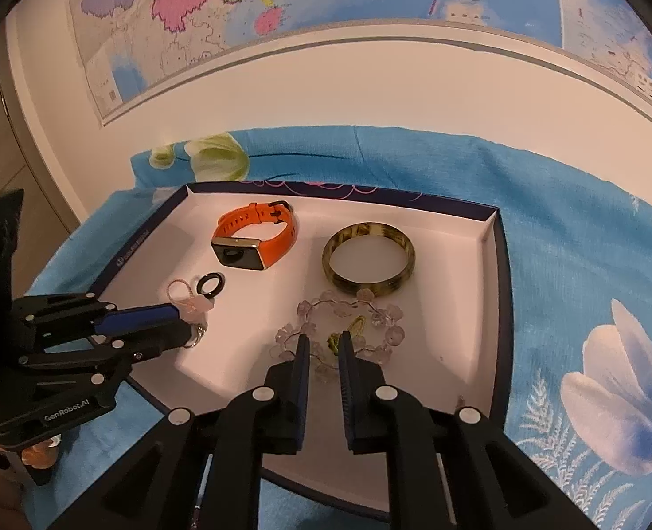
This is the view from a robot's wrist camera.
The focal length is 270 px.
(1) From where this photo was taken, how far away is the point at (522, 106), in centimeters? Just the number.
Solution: 16.4
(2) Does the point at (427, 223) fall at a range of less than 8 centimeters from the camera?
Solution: no
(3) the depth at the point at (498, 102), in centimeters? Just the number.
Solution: 17.4
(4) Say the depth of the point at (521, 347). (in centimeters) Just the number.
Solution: 12.3
